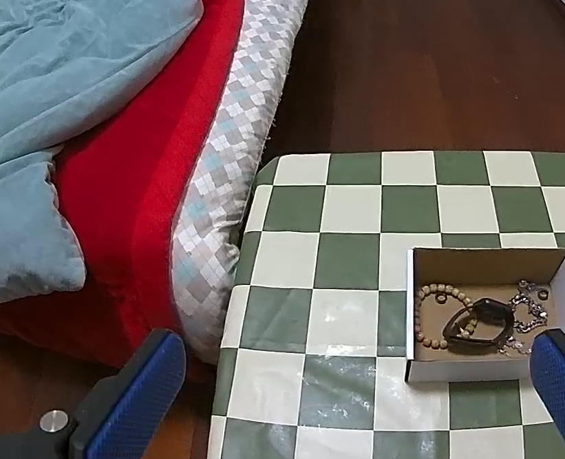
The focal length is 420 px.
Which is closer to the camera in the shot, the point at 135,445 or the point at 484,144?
the point at 135,445

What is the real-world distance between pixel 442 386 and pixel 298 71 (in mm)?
1379

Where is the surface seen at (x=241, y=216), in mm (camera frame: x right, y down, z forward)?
(-60, -19, 614)

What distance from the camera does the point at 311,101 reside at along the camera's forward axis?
1.403 meters

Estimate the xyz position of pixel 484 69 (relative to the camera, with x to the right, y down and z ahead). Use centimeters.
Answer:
(74.2, -60.3, 136.7)

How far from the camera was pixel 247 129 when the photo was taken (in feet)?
2.240

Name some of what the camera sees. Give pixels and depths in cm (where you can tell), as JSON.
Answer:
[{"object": "black band", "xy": [480, 327]}, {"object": "teal duvet", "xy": [29, 113], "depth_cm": 56.3}, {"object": "green-and-white checkered table", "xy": [366, 430], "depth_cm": 37.3}, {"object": "wooden bead bracelet", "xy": [424, 316]}]

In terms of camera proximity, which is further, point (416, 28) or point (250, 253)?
point (416, 28)

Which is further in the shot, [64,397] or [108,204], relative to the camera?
[64,397]

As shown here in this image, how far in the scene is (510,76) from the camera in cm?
132.2

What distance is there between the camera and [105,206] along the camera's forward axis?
551mm

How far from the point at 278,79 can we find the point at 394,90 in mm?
712

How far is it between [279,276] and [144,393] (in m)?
0.407

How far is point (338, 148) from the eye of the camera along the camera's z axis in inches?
48.60

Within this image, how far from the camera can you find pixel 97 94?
0.638 metres

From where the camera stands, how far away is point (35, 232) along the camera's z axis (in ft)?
1.577

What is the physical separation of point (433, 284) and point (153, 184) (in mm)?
384

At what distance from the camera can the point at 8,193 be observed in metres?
0.493
